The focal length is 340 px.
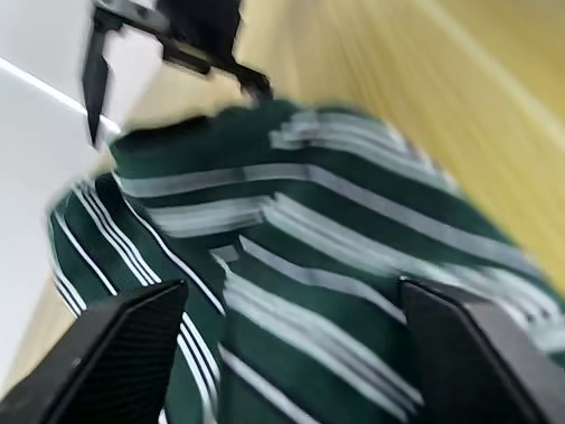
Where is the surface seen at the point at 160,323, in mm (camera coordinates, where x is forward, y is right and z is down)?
(82, -31, 28)

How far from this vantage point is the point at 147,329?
0.247 feet

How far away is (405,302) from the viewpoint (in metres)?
0.094

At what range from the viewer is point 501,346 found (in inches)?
2.28

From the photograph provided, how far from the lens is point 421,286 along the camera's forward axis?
0.087 metres

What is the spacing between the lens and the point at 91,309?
0.235ft

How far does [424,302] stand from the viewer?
8.4 centimetres

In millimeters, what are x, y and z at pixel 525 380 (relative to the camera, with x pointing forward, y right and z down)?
(52, 39, 27)

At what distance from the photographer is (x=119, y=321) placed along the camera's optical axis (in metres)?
0.066

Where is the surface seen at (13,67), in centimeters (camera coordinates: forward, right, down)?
(87.1, -65.8, -35.1)

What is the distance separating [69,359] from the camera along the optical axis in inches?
2.23

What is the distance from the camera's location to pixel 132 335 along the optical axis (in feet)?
0.226
